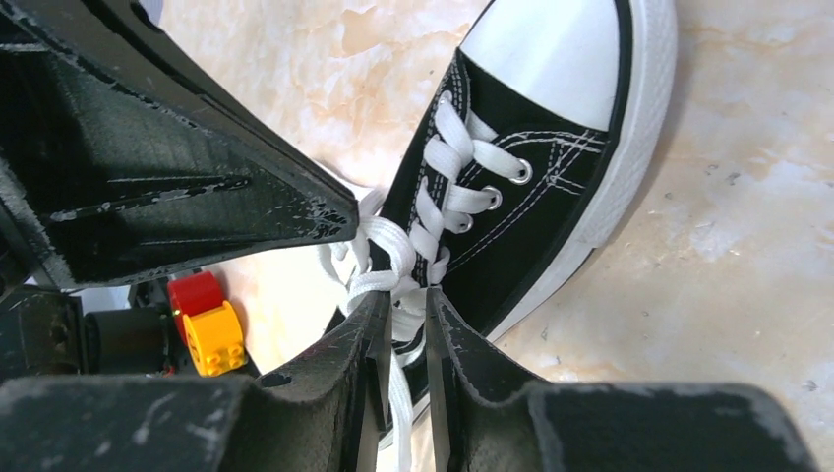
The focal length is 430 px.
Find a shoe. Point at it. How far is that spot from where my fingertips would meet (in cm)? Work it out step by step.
Where the fingertips would meet: pixel (405, 297), depth ≈ 14.9 cm
Shoe: pixel (525, 161), depth ≈ 15.0 cm
Ahead = object depth − fingertip depth = 15.0 − 14.9 = 0.1 cm
Right of the fingertips ≈ 4.2 cm
Down from the fingertips ≈ -4.8 cm
Distance = √(ahead² + right² + down²) = √(0.1² + 4.2² + (-4.8)²) = 6.4 cm
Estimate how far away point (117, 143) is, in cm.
10.9
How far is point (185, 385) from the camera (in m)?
0.03
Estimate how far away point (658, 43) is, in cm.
13.1
